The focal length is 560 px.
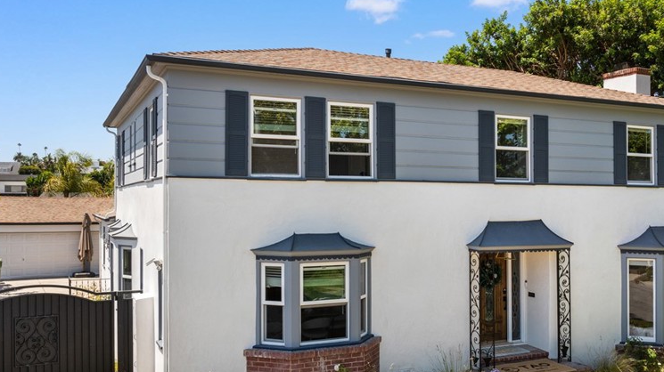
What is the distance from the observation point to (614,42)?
24.8 meters

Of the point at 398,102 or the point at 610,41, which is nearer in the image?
the point at 398,102

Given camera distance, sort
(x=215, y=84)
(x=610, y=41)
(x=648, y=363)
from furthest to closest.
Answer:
(x=610, y=41) → (x=648, y=363) → (x=215, y=84)

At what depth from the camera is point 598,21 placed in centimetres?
2501

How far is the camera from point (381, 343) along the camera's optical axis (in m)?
10.3

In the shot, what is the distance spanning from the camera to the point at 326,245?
9676 mm

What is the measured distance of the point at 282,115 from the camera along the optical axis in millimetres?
10043

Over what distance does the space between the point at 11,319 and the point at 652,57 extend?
25602 mm

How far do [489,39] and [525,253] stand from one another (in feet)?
62.8

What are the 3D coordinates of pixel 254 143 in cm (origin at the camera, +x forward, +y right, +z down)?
(985, -133, -73)

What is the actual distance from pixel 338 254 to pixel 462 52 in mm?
22549

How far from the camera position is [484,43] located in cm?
2894

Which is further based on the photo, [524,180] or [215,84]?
[524,180]

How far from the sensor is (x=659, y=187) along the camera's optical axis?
12683 millimetres

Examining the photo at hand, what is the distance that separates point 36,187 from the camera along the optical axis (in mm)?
45878

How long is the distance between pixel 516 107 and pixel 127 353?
9375mm

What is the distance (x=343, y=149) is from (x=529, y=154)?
4228mm

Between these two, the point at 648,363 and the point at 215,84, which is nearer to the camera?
the point at 215,84

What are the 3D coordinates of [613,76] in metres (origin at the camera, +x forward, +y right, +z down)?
(15.74, 8.17, -3.20)

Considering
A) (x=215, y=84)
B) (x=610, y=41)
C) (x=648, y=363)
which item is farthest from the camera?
(x=610, y=41)

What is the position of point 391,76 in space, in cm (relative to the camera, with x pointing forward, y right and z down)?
(1058, 114, -207)

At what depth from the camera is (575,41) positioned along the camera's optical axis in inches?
1006

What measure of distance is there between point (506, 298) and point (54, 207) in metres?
23.6
